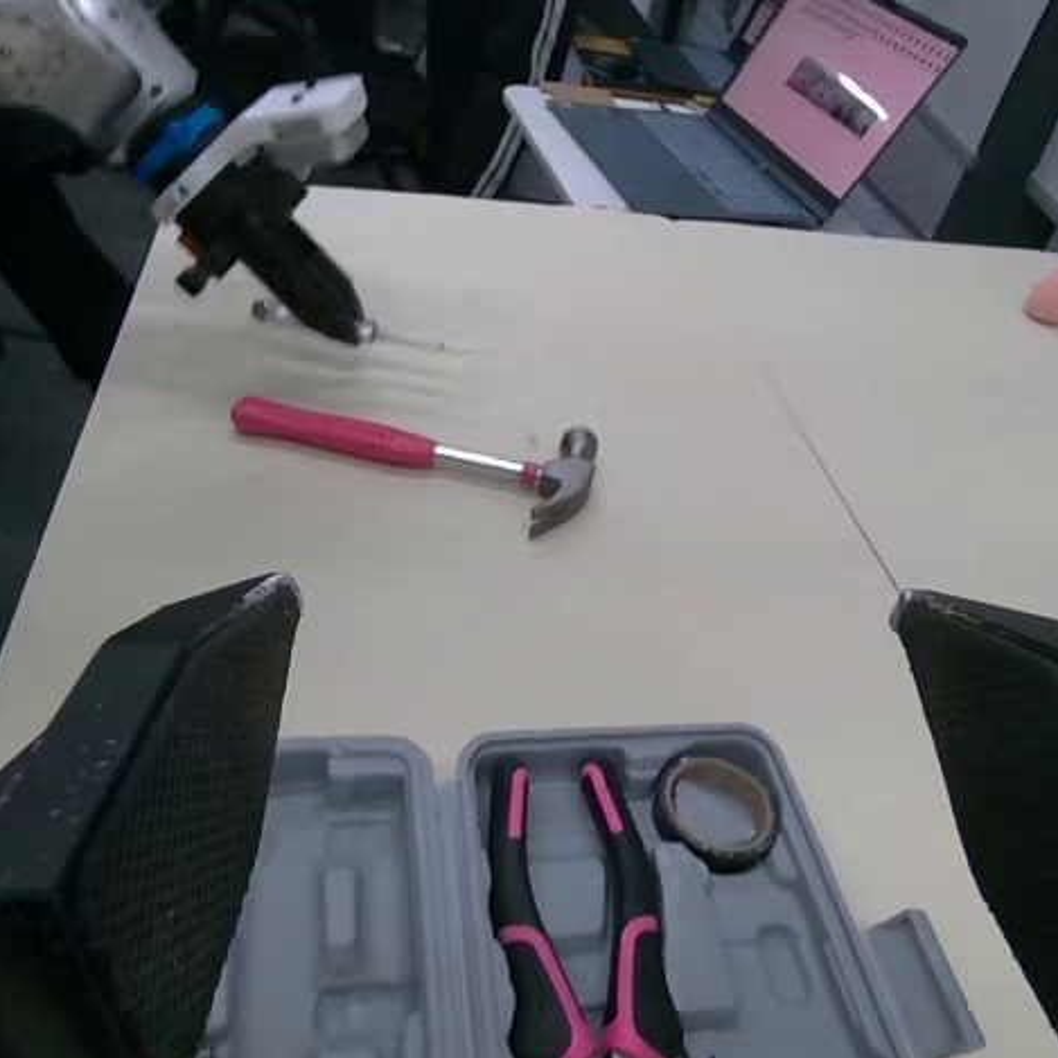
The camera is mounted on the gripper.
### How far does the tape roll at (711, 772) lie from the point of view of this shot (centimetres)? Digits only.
31.6

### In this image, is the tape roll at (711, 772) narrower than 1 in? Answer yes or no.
No

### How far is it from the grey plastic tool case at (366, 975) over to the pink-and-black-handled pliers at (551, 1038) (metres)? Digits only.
0.057

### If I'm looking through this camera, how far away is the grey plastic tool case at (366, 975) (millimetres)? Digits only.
256

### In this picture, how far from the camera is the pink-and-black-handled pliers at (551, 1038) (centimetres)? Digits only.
23.8

